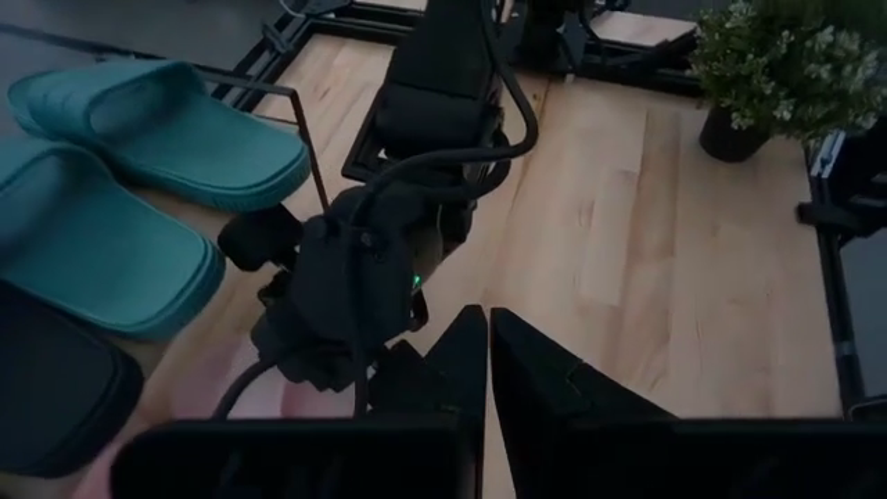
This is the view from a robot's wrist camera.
Before grasping the black slide at (72, 380), does the gripper need to go left? Return JSON. -> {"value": true}
What depth would a depth sensor at the camera report for the teal green rubber slide at (100, 255) in cm? A rough figure will do. Return JSON. -> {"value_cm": 29}
Going 8 cm along the direction the fingers point: short of the black slide at (72, 380) still? Return JSON. -> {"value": true}
How far off are the gripper fingertips from the pink slide at (275, 399) in cm? A rough figure will do. Return JSON. -> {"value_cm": 35}
Which way is the teal green rubber slide at (100, 255) from the fingertips, left or right, and how far in cm? A rough figure will do. Return JSON. Positive means right. -> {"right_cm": -23}
The black slide at (72, 380) relative to the end effector axis, up/down, as seen from the wrist camera in cm? A rough figure will do. Return JSON. Positive means up. -> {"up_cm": -9}
